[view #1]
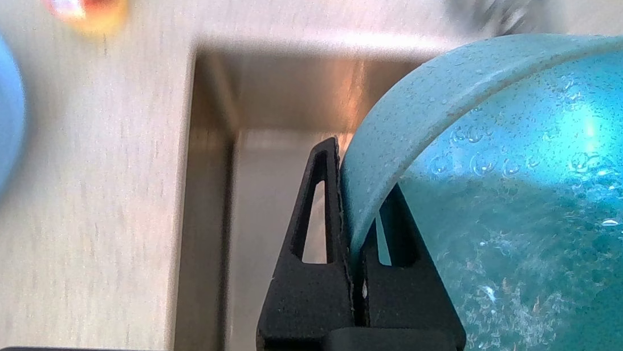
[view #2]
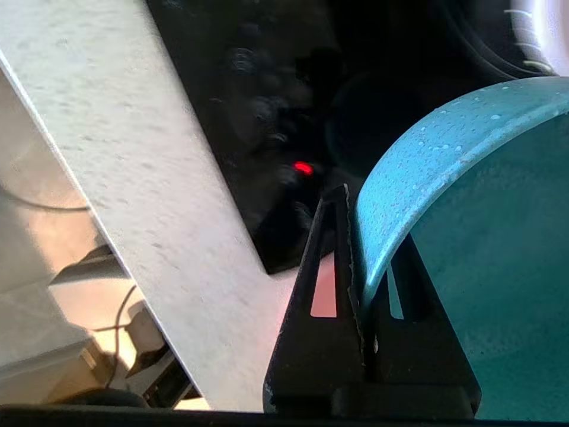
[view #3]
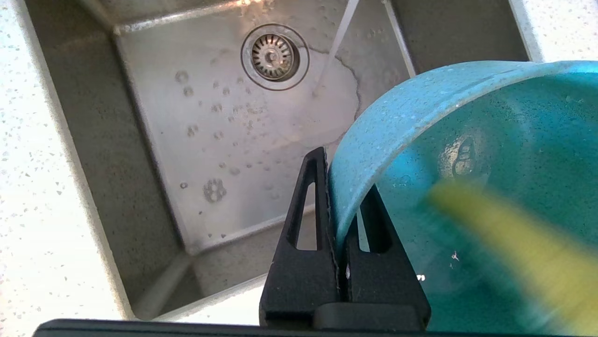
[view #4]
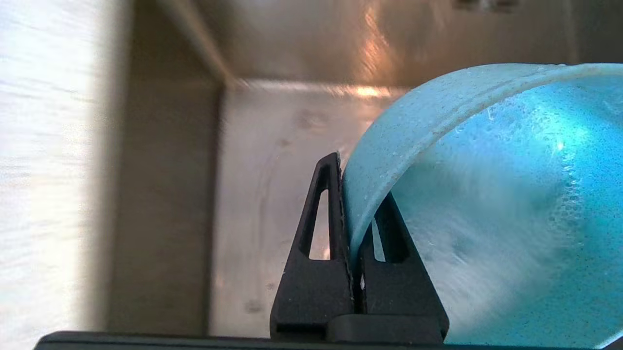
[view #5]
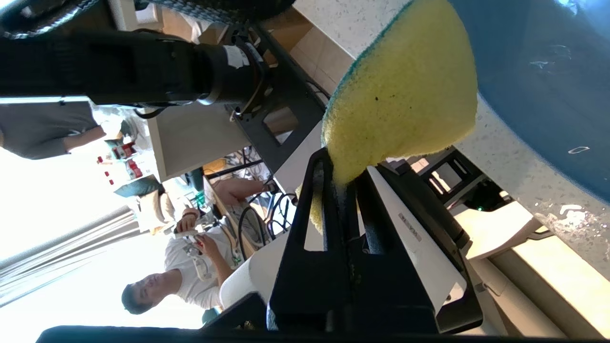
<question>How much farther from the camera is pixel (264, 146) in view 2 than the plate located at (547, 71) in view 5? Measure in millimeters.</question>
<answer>70 mm</answer>
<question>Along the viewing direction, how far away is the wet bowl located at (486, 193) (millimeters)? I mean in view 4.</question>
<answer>About 169 mm</answer>
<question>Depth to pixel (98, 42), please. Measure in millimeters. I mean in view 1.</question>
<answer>About 333 mm</answer>
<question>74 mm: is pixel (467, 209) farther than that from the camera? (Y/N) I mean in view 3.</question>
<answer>Y</answer>
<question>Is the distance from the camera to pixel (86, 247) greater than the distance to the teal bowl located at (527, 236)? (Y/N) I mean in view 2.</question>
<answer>Y</answer>
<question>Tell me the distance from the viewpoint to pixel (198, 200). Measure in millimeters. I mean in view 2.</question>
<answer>About 296 mm</answer>
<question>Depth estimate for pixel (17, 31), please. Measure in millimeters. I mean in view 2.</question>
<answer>About 263 mm</answer>
